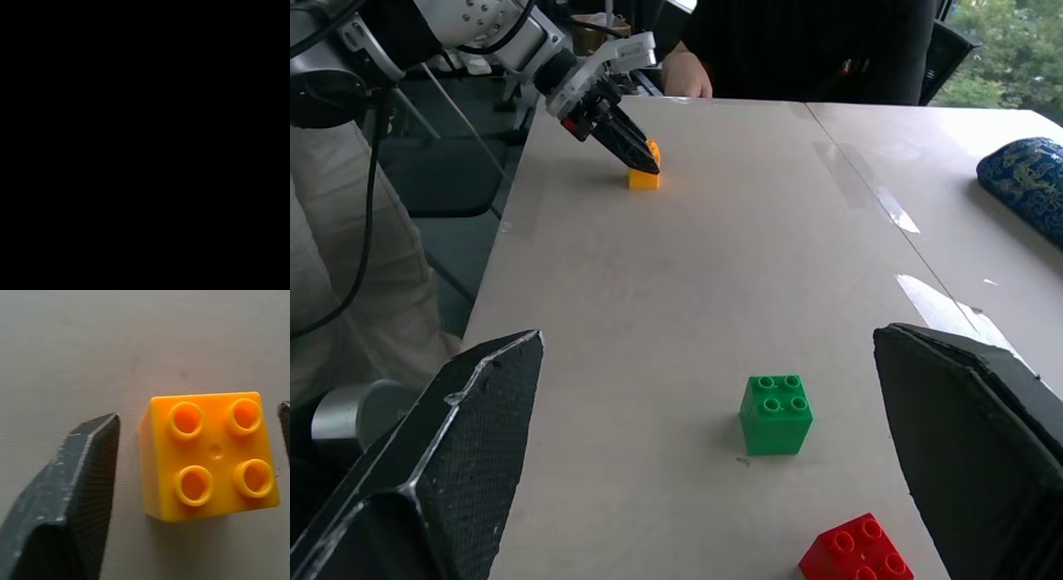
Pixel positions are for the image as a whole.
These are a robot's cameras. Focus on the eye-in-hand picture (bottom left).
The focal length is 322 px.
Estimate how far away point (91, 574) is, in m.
0.07
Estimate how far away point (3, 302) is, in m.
0.12
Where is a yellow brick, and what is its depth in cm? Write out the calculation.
Pixel: (210, 455)
Edge pixels: (200, 395), (214, 516)
Size in pixels = √((214 − 200)² + (516 − 395)²) = 122 px
Real size ≈ 3.4 cm
Depth = focal length × real size ÷ size in pixels = 322 × 3.4 ÷ 122 = 9.0 cm
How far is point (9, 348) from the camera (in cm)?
12.0
